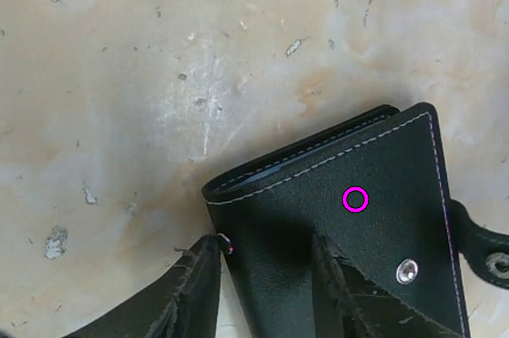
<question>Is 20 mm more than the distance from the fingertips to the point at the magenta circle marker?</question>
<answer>Nope.</answer>
